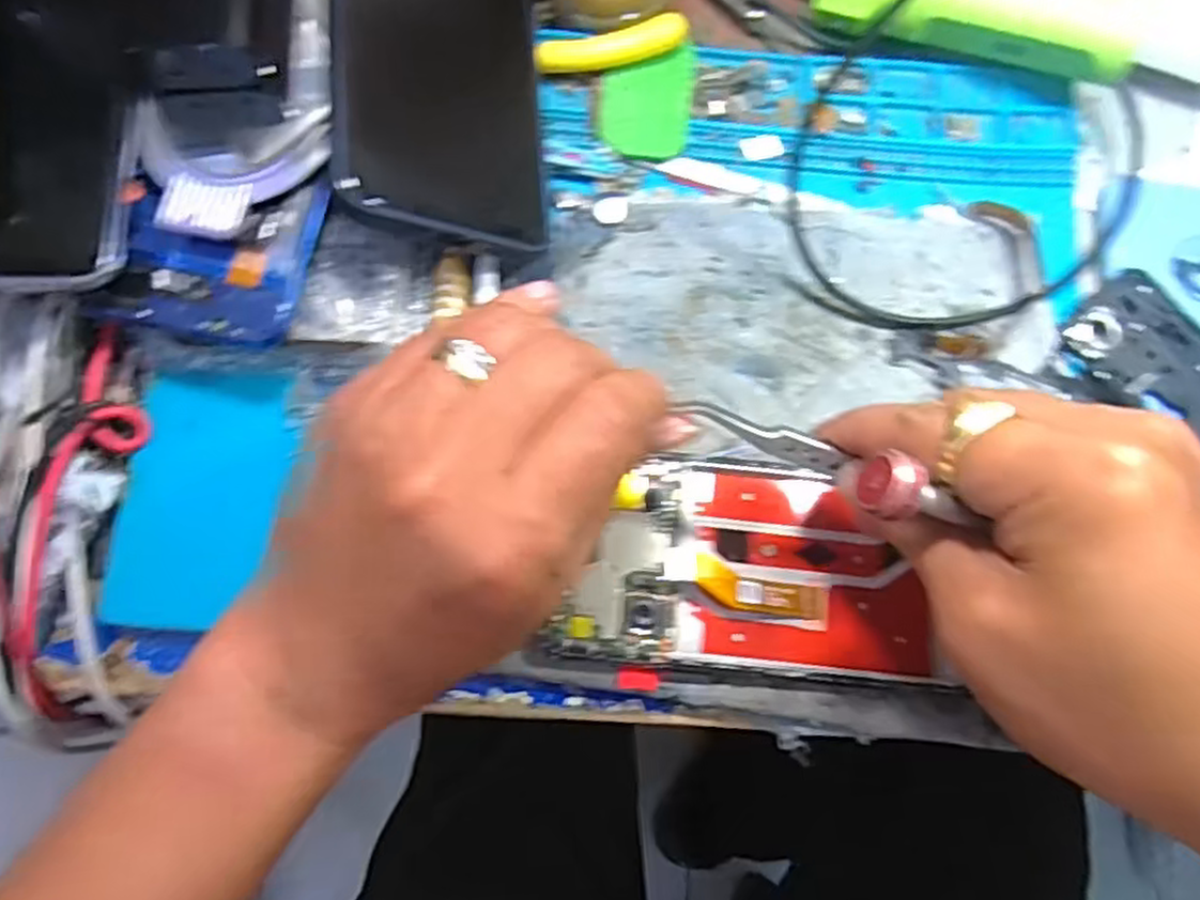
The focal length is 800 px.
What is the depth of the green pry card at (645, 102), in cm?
32.2
